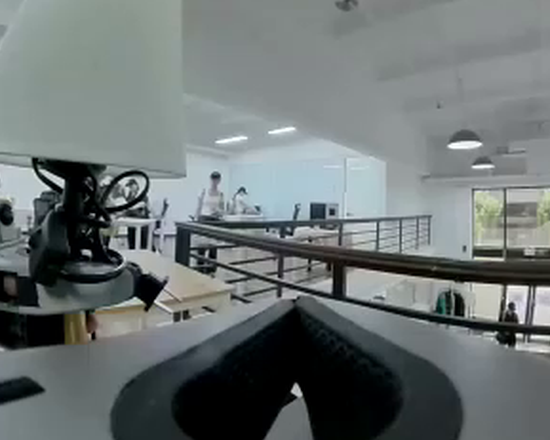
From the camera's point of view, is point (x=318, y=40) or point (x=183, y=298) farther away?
Point (x=318, y=40)

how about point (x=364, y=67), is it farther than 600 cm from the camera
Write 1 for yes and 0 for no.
0

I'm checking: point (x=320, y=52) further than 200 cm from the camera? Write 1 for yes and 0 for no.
1

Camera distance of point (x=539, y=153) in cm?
485 cm

